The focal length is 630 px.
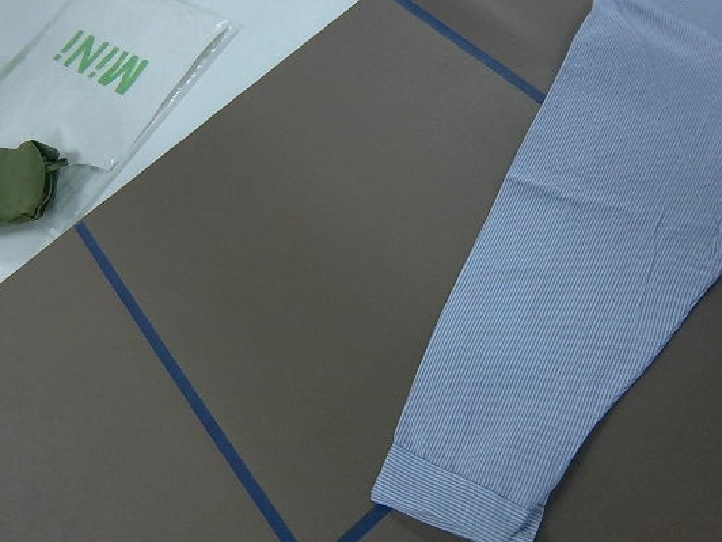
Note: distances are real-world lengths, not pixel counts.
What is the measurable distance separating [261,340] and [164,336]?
9.1 cm

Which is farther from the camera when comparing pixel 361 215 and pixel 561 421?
pixel 361 215

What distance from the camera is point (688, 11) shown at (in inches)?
22.41

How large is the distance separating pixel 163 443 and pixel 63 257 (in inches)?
8.79

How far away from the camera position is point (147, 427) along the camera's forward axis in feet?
1.726

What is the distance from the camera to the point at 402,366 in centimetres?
50.0

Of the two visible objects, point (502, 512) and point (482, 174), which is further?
point (482, 174)

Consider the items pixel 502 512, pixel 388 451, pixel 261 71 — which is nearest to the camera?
pixel 502 512

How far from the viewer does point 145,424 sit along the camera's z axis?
52.8 cm

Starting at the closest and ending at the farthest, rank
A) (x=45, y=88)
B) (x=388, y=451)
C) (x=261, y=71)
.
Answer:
(x=388, y=451), (x=261, y=71), (x=45, y=88)

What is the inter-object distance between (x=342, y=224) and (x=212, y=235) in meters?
0.125

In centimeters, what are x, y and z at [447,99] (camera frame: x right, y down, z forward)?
(8.1, -16.1, 59.0)

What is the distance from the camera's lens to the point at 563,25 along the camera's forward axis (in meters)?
0.595

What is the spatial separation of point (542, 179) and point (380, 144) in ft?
0.495

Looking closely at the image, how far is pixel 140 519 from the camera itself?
1.631 feet

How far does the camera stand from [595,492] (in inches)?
17.17

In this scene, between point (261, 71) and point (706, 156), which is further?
point (261, 71)

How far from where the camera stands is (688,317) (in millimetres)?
468

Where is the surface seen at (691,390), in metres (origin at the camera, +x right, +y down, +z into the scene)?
(0.234, 0.084, 0.447)

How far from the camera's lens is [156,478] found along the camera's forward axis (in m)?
0.507

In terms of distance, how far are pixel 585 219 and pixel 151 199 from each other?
0.405 m

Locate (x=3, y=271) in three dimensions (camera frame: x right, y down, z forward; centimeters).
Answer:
(-42.2, 0.0, 74.7)

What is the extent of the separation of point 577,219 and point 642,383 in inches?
5.48
